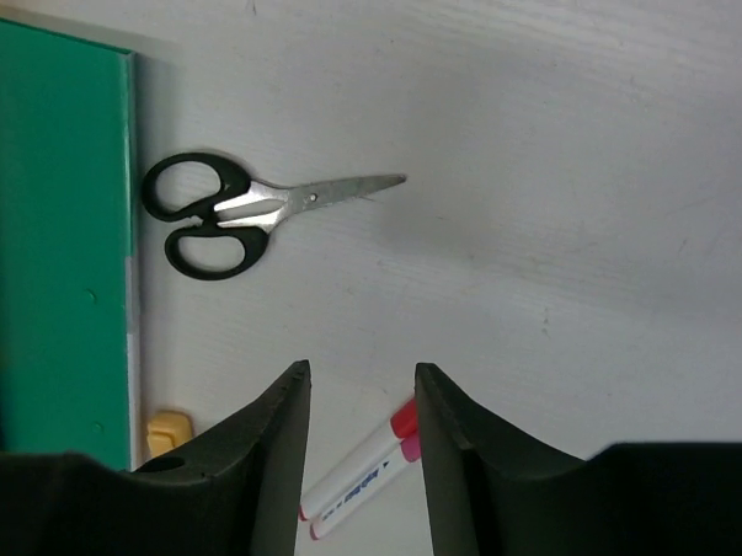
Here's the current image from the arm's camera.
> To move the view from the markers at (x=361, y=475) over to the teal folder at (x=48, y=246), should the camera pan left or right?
Left.
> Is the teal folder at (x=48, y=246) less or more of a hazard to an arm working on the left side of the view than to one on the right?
More.
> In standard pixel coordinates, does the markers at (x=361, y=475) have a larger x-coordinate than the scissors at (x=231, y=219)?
Yes.
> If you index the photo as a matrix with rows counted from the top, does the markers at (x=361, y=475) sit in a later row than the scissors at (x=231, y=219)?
Yes.
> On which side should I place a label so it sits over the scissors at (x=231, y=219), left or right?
Left.
